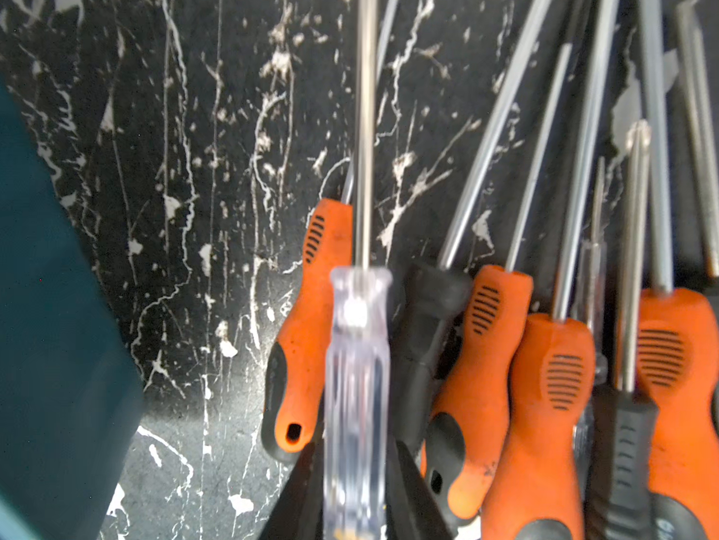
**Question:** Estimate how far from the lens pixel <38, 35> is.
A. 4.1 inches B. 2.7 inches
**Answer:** A

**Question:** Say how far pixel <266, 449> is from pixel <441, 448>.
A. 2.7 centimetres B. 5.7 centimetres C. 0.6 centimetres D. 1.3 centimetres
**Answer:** B

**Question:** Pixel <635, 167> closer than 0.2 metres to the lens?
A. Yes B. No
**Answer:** A

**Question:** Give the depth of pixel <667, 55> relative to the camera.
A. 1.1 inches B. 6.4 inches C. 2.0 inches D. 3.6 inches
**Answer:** D

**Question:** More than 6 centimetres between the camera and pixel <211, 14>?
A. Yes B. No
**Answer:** A

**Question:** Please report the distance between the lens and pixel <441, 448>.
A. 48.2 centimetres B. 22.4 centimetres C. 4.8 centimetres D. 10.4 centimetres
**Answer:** D

